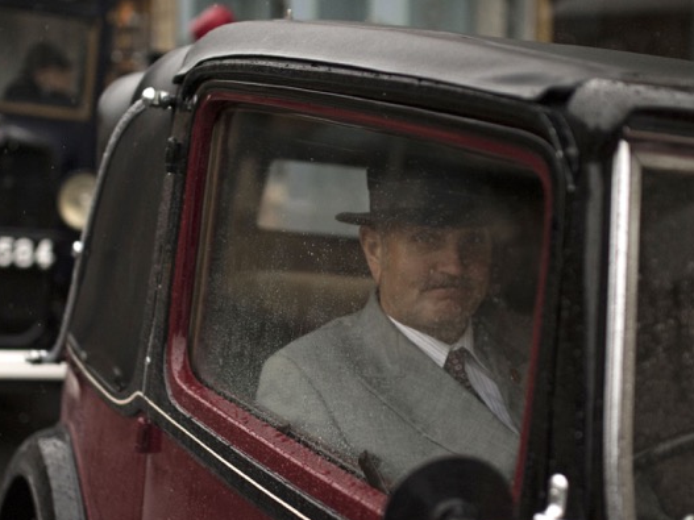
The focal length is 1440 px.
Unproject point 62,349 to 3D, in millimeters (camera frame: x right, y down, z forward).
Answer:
(-686, 217, 3499)

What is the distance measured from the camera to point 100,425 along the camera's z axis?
292 centimetres

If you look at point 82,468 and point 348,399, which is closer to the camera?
point 348,399

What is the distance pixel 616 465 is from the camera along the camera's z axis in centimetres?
150

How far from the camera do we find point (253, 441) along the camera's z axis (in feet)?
7.05

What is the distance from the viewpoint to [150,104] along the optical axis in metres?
2.82

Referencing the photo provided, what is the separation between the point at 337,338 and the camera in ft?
6.93

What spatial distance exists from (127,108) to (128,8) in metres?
13.7

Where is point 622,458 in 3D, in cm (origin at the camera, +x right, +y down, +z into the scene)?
(29, 21, 151)

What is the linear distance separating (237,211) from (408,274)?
19.8 inches

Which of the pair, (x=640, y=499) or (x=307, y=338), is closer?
(x=640, y=499)

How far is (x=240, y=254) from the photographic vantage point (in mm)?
2409

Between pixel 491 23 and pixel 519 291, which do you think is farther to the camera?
pixel 491 23

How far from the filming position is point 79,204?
7.17 meters

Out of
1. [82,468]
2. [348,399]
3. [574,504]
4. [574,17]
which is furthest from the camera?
[574,17]

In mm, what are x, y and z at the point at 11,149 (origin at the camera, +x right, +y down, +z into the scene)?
(-1642, -541, 7108)

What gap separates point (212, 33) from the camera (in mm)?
2654

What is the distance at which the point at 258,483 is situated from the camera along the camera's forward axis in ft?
6.85

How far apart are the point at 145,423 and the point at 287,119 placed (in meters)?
0.64

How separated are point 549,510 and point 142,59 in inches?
275

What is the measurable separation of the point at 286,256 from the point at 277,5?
11.2 metres

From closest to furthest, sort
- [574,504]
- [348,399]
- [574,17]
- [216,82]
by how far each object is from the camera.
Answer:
1. [574,504]
2. [348,399]
3. [216,82]
4. [574,17]

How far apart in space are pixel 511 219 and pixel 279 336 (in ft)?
2.03
